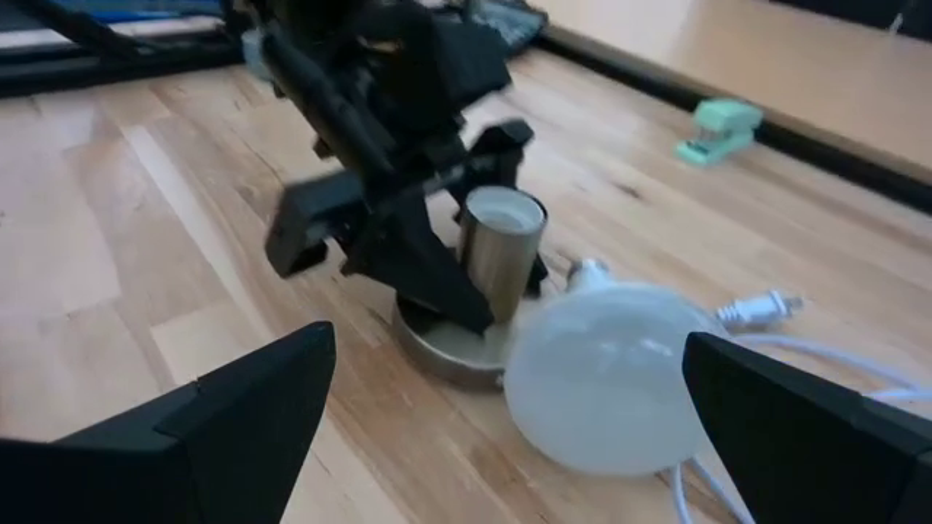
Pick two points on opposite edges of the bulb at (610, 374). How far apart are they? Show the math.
True size: about 8.5 cm
Endpoints: (591, 474), (628, 283)
Size in the image = sqrt((628 - 591)^2 + (474 - 283)^2) = 195 px
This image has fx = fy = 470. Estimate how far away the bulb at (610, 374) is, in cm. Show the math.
Distance = focal length * true size / size in the image = 470 * 8.5 / 195 = 20.5 cm
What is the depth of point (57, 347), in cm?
24.2
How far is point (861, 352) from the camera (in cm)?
30.3
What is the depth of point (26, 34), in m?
0.462
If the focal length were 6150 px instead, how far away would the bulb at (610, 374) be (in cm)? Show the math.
Distance = focal length * true size / size in the image = 6150 * 8.5 / 195 = 268.1 cm
